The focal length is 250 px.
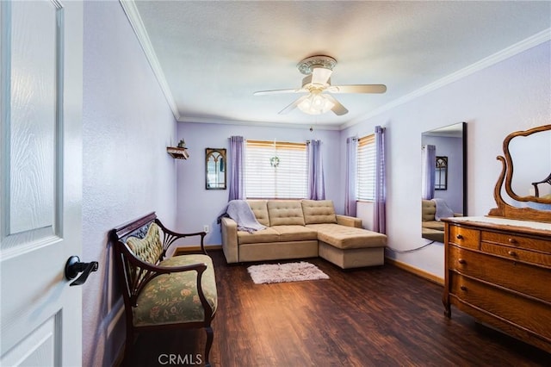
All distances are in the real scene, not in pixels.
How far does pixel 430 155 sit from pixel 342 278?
1939 mm

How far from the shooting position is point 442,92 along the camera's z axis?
122 inches

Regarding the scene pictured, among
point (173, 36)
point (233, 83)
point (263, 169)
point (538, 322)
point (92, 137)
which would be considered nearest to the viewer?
point (92, 137)

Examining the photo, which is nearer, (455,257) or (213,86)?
(455,257)

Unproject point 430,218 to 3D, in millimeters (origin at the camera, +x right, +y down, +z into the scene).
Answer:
(1963, 443, 3203)

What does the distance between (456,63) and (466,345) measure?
2621 mm

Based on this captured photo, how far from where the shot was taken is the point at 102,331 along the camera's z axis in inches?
59.1

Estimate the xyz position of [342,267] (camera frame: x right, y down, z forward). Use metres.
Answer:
(0.93, 1.17, 3.50)

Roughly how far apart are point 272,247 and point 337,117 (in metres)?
2.64

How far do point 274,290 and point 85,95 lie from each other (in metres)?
2.51

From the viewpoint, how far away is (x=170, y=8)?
5.96 ft

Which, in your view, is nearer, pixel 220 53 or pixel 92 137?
pixel 92 137

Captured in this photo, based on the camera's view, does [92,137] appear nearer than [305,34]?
Yes

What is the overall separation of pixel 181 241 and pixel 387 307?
11.4 feet

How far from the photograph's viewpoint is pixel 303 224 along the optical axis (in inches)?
185

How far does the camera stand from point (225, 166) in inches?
191

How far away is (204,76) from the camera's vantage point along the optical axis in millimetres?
2922

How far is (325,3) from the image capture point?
1766 mm

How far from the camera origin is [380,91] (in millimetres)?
2445

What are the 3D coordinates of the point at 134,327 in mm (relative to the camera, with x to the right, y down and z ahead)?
(-903, 925, 1617)

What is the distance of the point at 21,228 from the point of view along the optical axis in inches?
23.4

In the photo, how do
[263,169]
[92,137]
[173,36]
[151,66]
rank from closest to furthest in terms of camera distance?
[92,137]
[173,36]
[151,66]
[263,169]

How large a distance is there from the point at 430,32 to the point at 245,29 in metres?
1.53
